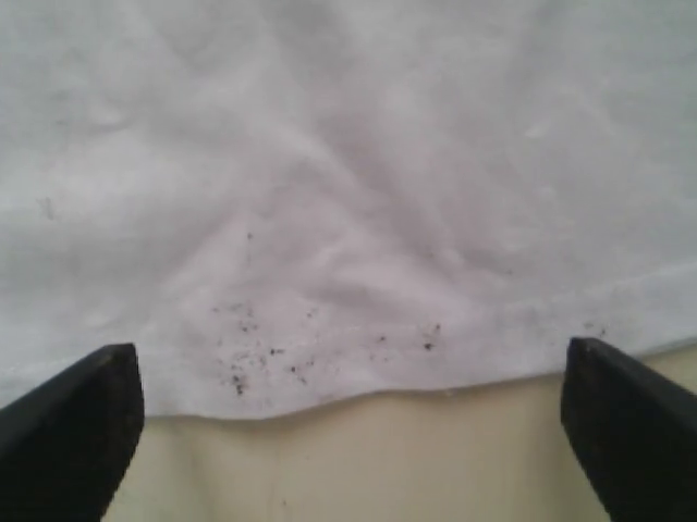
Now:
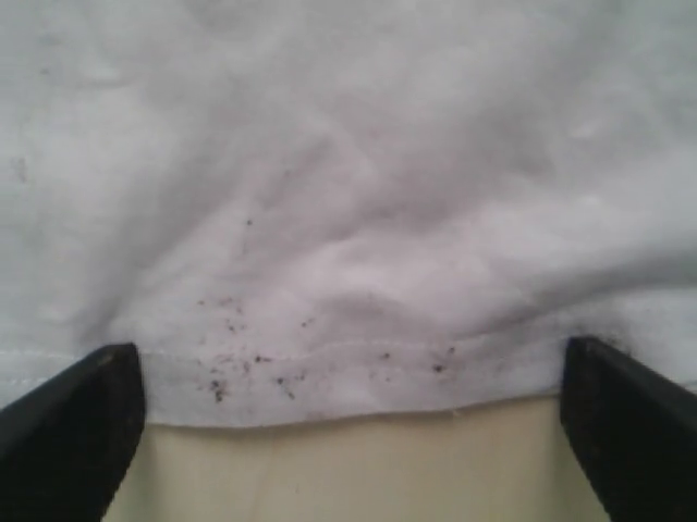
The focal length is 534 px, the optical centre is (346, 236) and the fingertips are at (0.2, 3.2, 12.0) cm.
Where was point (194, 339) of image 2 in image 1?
[213, 342]
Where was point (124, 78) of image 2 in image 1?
[127, 120]
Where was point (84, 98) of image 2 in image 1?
[95, 142]
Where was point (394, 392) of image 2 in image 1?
[392, 370]
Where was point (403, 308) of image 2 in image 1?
[393, 297]
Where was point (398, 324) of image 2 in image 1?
[390, 310]
